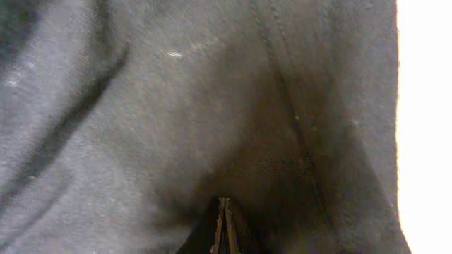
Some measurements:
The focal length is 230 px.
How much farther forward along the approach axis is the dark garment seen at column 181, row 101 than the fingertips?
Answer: 0.016 metres
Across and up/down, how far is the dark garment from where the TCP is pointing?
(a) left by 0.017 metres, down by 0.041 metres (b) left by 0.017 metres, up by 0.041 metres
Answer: (b)
